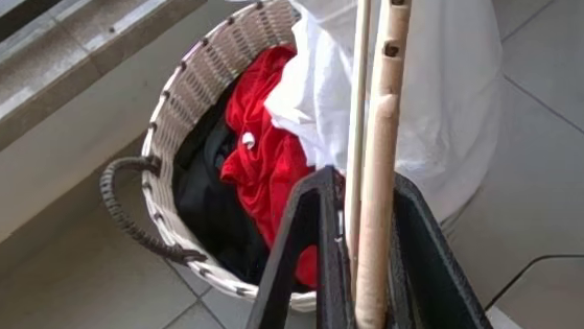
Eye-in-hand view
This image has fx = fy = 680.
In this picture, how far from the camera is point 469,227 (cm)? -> 109.2 cm.
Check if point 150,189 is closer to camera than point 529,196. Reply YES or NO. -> YES.
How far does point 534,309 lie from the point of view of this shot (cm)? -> 71.0 cm.
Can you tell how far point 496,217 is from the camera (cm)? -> 109.4 cm.
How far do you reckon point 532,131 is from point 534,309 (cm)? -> 52.1 cm.
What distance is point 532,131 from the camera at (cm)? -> 116.2 cm.
